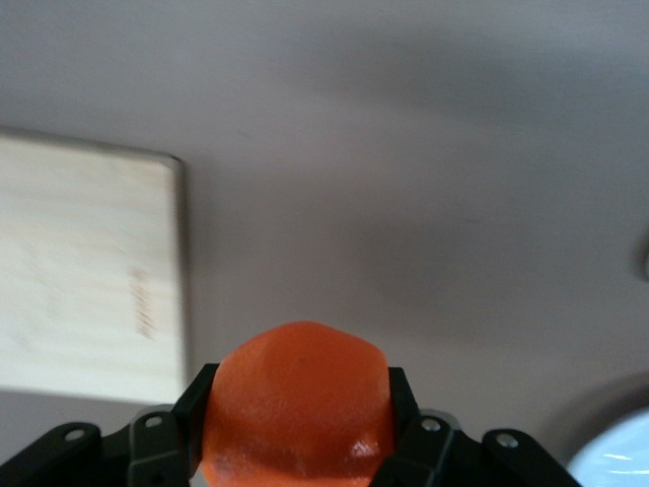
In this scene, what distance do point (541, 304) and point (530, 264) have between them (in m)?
0.045

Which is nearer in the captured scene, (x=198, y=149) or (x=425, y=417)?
(x=425, y=417)

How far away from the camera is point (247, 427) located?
0.403ft

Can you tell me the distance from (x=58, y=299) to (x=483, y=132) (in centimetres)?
32.7

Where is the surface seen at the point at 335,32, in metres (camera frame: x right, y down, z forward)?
(0.004, -0.120, 0.217)

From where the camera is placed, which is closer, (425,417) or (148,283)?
(425,417)

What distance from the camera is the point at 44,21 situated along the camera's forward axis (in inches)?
8.34

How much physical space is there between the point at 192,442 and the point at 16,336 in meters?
0.281

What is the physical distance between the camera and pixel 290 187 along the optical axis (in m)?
0.265

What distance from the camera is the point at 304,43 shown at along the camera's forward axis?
0.220m

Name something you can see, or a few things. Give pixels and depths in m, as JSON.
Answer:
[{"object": "orange", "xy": [299, 391], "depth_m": 0.127}]

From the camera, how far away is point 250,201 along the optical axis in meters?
0.270

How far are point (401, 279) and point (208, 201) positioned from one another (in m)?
0.155

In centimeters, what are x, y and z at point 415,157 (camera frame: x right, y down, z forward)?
(5.7, -5.9, 25.6)

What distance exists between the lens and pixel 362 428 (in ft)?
0.406

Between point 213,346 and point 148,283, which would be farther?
point 213,346

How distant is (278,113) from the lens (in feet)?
0.786

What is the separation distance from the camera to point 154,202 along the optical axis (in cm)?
25.3
